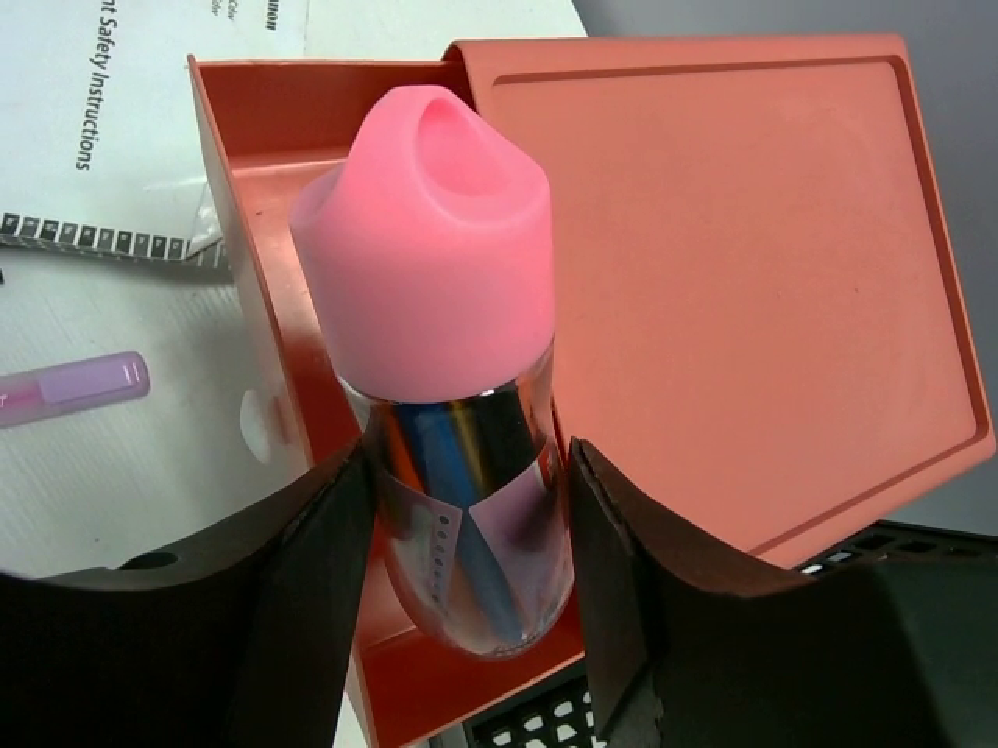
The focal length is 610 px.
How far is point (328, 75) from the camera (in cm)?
16.7
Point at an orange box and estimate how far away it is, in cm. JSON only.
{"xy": [764, 349], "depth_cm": 20.9}
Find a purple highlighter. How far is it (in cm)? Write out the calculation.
Location: (67, 388)
Edges: (67, 363), (76, 410)
Apparent span = sqrt((76 - 67)**2 + (410 - 363)**2) = 48 px
True span ~ 2.4 cm
Distance = focal length * true span / apparent span = 610 * 2.4 / 48 = 30.5 cm
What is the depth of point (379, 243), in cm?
9.2
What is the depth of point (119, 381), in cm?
30.6
